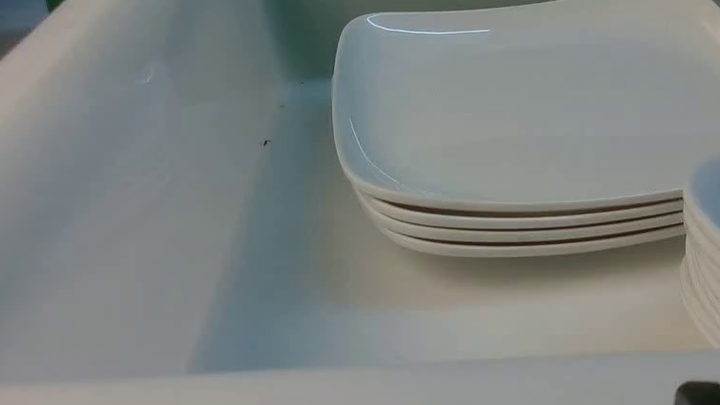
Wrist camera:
Along the camera's viewing axis, the spot at pixel (132, 101) is 35 centimetres out.
In camera coordinates, the spot at pixel (402, 49) has a depth of 50 centimetres.
Ranking the spot at pixel (631, 189) and the spot at pixel (281, 153) by depth, the farther comes out as the spot at pixel (281, 153).
Of the spot at pixel (460, 66) and the spot at pixel (671, 281), the camera is closer to the spot at pixel (671, 281).
The Euclidean distance from the spot at pixel (631, 189) to the spot at pixel (132, 101) measures 21 centimetres.
Measured point to point, the spot at pixel (671, 281) and the spot at pixel (402, 49) are 21 centimetres apart.
